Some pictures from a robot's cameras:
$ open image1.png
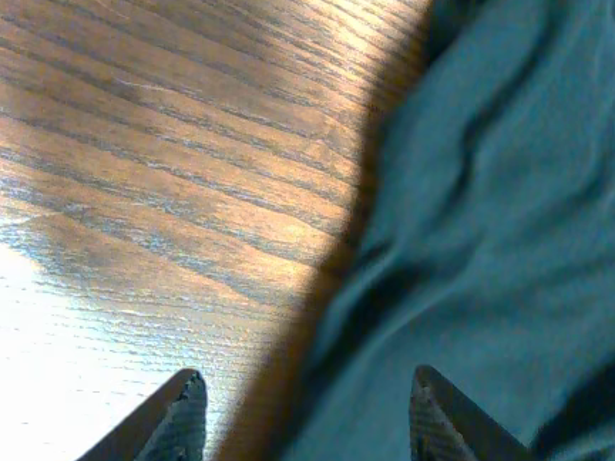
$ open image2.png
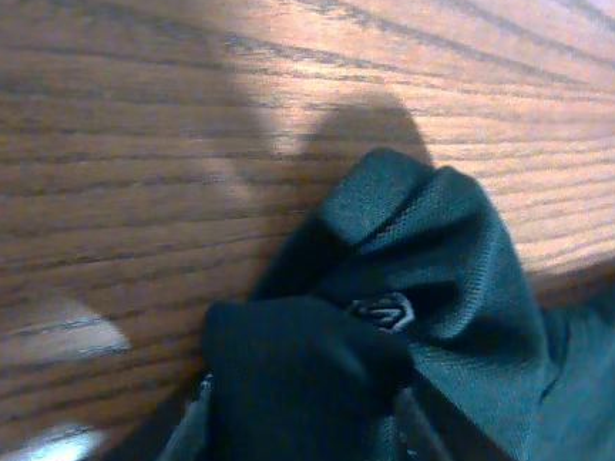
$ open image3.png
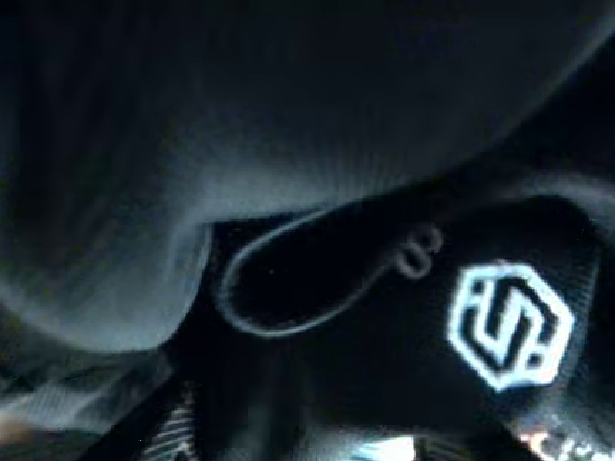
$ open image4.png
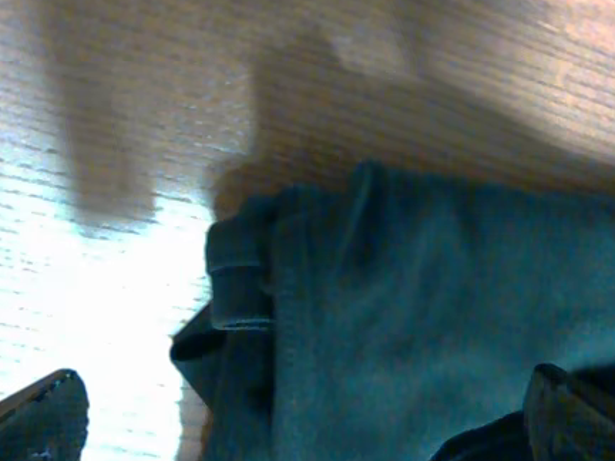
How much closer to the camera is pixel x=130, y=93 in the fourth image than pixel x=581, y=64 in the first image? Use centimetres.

12.5 centimetres

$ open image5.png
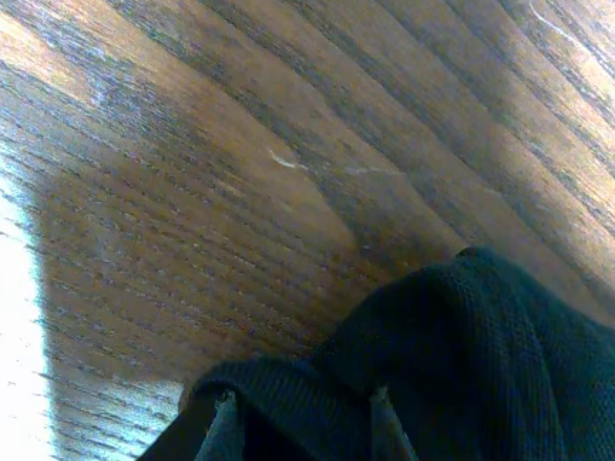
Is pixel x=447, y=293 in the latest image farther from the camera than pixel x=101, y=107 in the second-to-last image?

no

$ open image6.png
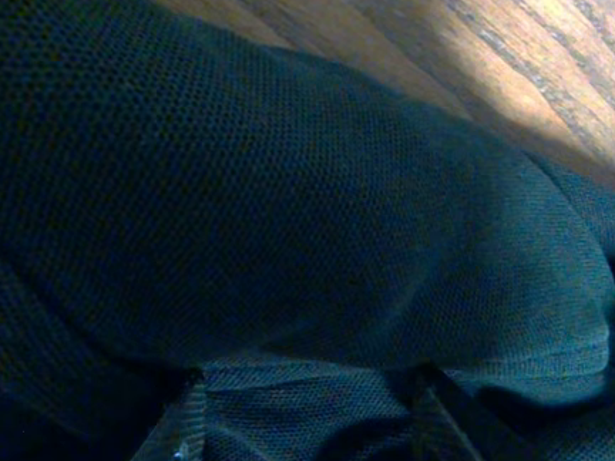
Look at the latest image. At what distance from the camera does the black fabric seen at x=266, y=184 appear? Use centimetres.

7.4 centimetres

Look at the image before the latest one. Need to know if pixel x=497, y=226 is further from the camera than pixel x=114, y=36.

yes

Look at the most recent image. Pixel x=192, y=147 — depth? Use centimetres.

6.8 centimetres

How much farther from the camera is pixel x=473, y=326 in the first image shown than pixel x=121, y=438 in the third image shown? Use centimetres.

17.3 centimetres

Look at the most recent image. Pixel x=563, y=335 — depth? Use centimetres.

11.4 centimetres

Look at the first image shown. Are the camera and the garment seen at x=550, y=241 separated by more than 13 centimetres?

yes

